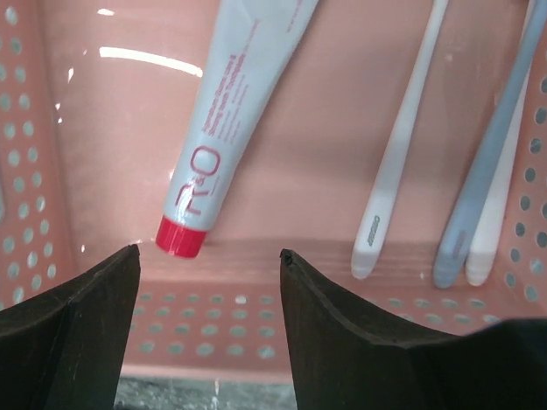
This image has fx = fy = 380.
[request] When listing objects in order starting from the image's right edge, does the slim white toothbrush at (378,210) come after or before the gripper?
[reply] before
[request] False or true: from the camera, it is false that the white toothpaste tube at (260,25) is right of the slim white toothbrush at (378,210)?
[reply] true
